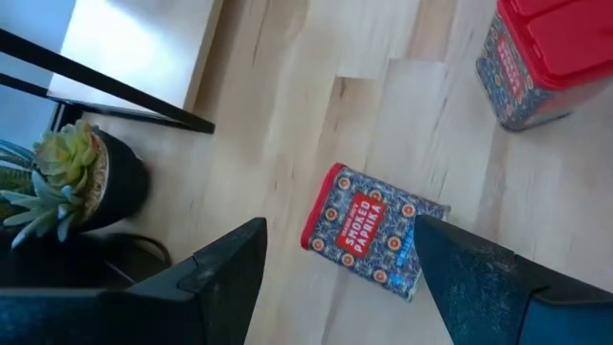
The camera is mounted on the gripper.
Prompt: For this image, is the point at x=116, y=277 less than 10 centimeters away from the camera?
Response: No

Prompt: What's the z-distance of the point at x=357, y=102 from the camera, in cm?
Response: 26.6 centimeters

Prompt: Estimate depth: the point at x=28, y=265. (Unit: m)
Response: 0.227 meters

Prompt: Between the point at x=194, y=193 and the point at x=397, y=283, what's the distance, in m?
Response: 0.211 meters

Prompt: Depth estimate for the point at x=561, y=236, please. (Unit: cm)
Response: 20.5 centimeters

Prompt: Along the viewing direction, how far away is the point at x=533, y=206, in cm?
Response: 21.3 centimeters

